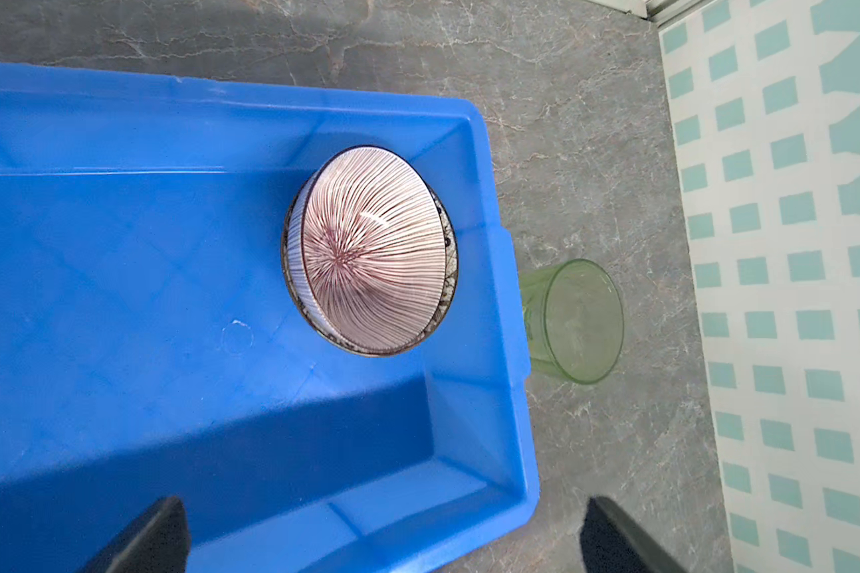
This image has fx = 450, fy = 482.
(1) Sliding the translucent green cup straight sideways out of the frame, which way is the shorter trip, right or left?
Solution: right
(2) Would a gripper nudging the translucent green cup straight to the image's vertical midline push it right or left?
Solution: left
